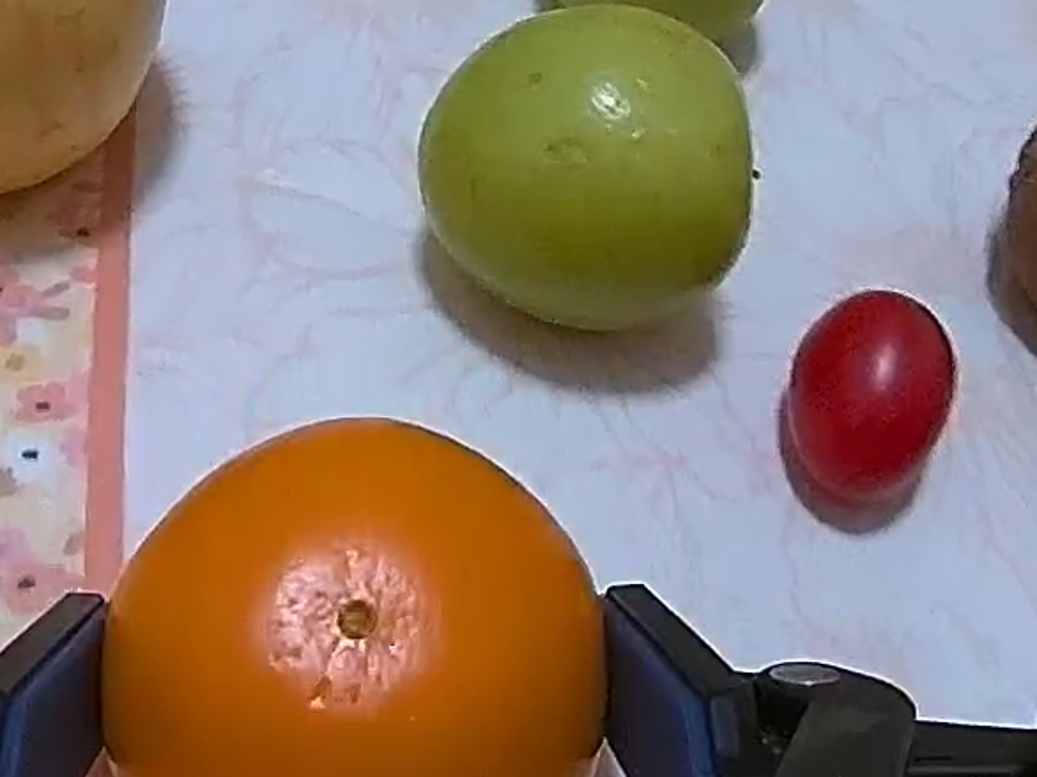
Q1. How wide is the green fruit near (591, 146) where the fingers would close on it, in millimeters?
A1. 52 mm

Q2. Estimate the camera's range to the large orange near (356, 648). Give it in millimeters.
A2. 125 mm

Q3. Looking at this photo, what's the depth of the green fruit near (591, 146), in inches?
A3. 8 in

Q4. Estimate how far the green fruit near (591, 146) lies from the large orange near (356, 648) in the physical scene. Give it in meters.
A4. 0.10 m

